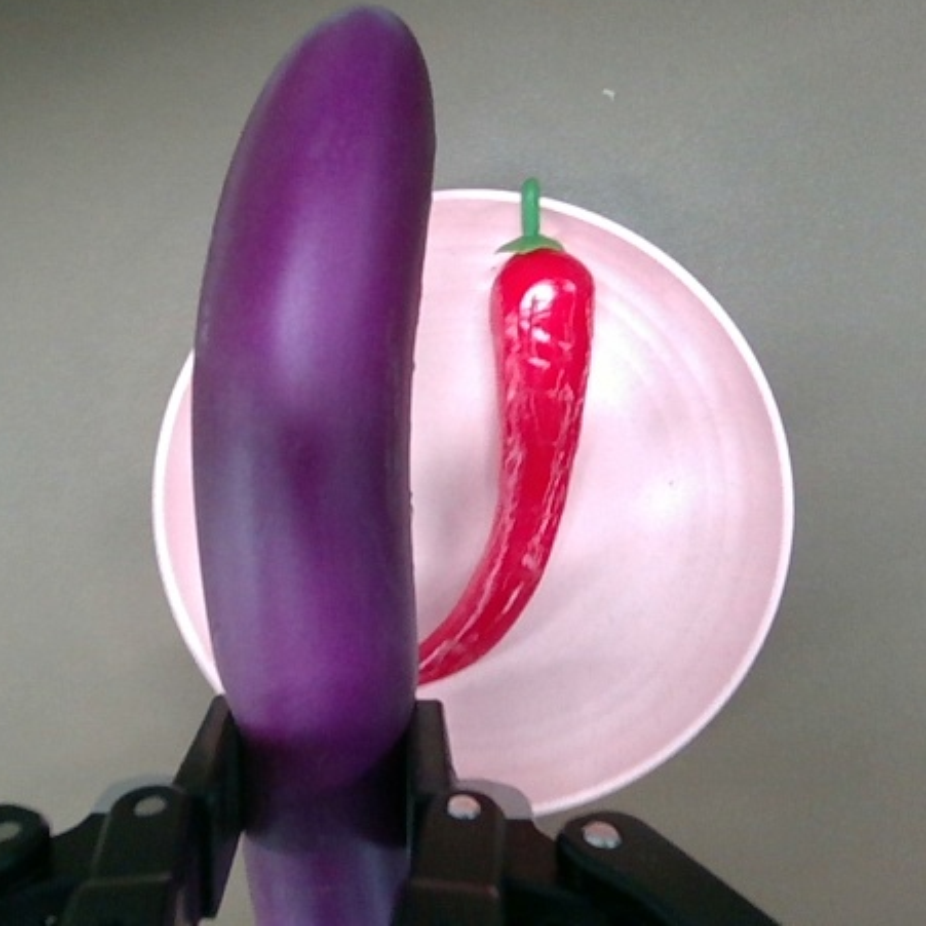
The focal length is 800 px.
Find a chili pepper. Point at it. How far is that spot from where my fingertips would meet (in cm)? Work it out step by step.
Where the fingertips would meet: at (326, 743), depth ≈ 16.4 cm
Chili pepper: at (541, 304), depth ≈ 23.9 cm
Forward = object depth - fingertip depth = 23.9 - 16.4 = 7.5 cm
Right of the fingertips ≈ 6.0 cm
Down from the fingertips ≈ -10.4 cm
Straight-line distance = √(forward² + right² + down²) = √(7.5² + 6.0² + (-10.4)²) = 14.2 cm
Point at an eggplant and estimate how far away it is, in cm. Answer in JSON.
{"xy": [309, 311], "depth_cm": 11.0}
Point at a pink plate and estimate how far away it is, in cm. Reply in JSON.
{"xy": [641, 633], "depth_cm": 25.7}
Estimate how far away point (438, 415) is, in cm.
26.0
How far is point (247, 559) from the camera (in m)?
0.12
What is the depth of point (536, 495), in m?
0.25
